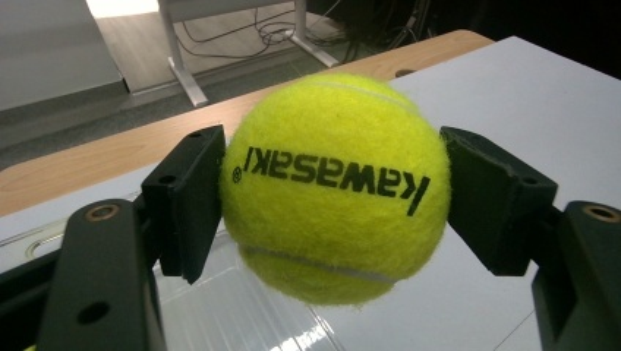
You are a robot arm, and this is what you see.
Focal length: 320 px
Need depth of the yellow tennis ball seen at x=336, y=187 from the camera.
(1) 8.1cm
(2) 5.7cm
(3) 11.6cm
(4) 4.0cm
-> 1
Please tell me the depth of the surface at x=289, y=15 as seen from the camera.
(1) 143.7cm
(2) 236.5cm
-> 2
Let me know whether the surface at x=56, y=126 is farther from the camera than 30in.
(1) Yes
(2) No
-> 1
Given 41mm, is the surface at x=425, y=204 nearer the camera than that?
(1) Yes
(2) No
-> 2
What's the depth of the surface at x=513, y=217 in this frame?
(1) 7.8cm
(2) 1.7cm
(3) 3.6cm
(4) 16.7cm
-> 1
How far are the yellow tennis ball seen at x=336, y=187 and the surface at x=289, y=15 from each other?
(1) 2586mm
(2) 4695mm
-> 1
